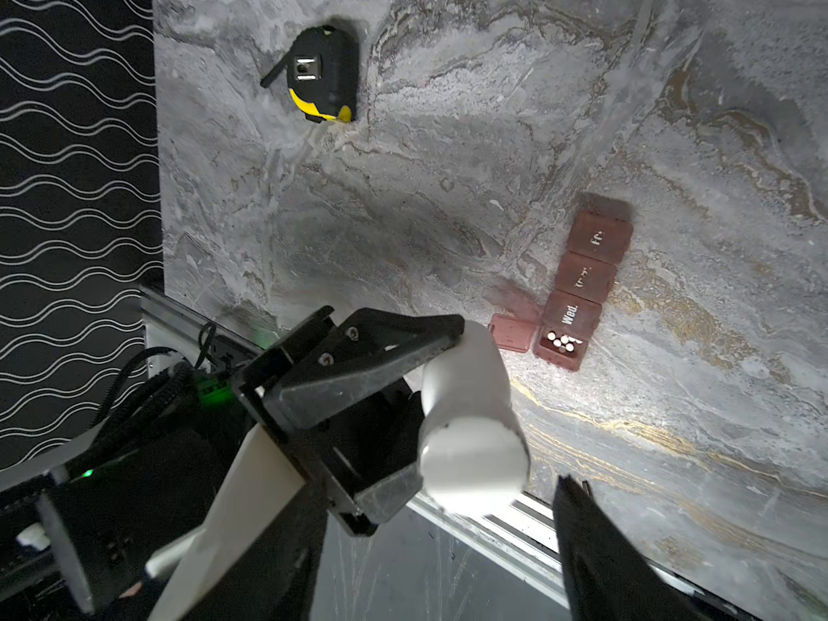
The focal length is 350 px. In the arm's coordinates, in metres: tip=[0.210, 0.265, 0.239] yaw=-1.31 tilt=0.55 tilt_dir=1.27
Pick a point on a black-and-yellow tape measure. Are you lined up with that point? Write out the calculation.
Black-and-yellow tape measure: pixel (321, 61)
Going straight down, the gripper lands at: (440, 495)
Offset right in the picture ≈ -0.217 m
Offset up in the picture ≈ 0.211 m
Picture right, in the arm's axes = (cos(yaw), sin(yaw)) = (cos(-1.31), sin(-1.31)) = (0.258, -0.966)
Picture up, in the arm's axes = (-sin(yaw), cos(yaw)) = (0.966, 0.258)
Move = offset right × picture right + offset up × picture up = -0.217 × (0.258, -0.966) + 0.211 × (0.966, 0.258) = (0.148, 0.264) m
New position = tip + move = (0.210, 0.265) + (0.148, 0.264) = (0.358, 0.529) m
Length of the move = √(0.148² + 0.264²) = 0.303 m
Lined up (within 0.02 m)? 0.303 ≥ 0.02, so no
